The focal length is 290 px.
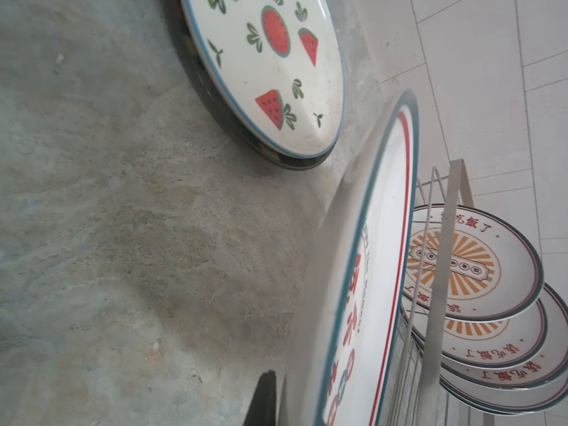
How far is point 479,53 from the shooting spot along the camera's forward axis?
0.473m

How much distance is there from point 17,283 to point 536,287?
0.444 meters

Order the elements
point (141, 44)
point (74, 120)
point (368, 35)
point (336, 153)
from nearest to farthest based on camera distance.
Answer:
point (74, 120) → point (141, 44) → point (336, 153) → point (368, 35)

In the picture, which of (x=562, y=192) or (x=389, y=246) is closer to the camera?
(x=389, y=246)

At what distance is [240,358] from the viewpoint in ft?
0.708

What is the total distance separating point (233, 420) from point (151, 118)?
0.207 metres

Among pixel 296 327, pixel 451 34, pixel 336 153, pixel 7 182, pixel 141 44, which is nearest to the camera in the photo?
pixel 296 327

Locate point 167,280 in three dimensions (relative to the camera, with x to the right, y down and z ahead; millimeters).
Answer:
(-75, 41, 179)

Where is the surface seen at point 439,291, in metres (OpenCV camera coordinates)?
(0.148, 0.070, 0.273)

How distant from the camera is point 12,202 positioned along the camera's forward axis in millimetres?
128

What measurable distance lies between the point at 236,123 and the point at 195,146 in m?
0.034

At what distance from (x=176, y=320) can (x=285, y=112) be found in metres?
0.185

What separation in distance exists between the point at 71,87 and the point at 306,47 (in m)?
0.228

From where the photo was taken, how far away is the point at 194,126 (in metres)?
0.208

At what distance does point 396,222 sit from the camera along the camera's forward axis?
0.646 ft

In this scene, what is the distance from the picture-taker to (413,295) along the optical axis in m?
0.339

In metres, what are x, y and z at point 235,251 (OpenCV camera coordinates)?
(-0.039, 0.029, 0.224)

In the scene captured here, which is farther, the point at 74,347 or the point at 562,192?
the point at 562,192

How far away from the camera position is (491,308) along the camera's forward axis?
31.8 cm

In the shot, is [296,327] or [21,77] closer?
[296,327]

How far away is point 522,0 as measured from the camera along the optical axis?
0.421m

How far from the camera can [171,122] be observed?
195mm

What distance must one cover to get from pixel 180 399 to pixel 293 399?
5.94 inches
